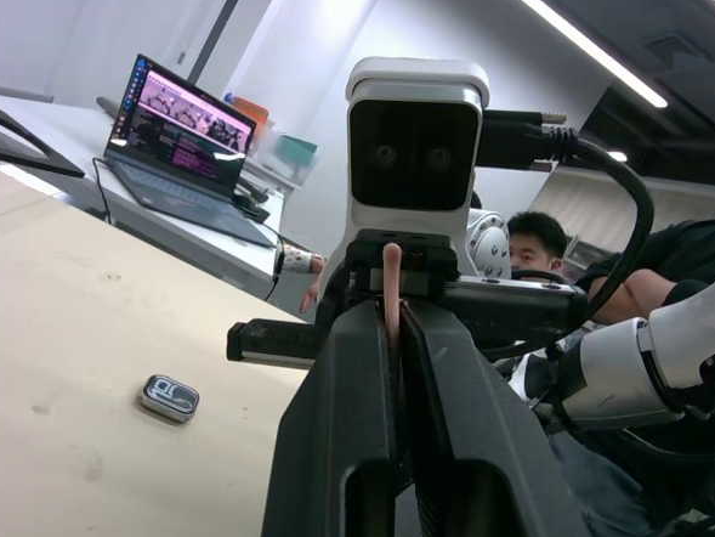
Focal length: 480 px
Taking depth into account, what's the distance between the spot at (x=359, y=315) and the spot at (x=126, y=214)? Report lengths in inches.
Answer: 34.7 inches
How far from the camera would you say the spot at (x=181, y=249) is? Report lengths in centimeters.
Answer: 89.3 centimeters
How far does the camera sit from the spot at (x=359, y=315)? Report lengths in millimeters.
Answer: 87 millimeters
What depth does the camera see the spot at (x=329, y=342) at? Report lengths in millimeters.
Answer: 77 millimeters
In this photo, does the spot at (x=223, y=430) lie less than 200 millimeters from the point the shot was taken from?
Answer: no
